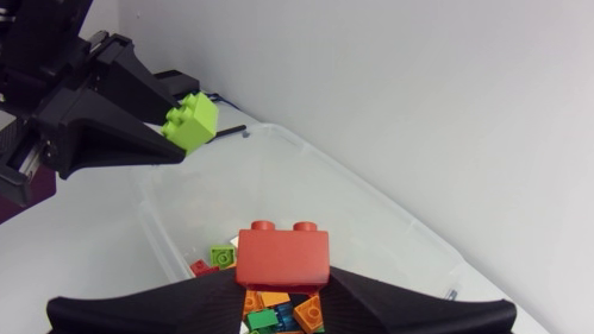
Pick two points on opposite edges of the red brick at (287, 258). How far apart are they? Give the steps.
True size: about 3.1 cm
Edge pixels: (236, 258), (329, 258)
Size in pixels = 329 - 236 = 93 px
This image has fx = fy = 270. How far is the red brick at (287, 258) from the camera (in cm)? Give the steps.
Depth = focal length * true size / size in pixels = 270 * 3.1 / 93 = 9.0 cm
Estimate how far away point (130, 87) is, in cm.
15.3
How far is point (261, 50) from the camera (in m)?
0.631
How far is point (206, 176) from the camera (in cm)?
30.4
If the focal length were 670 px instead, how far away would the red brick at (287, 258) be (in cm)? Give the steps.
Depth = focal length * true size / size in pixels = 670 * 3.1 / 93 = 22.3 cm
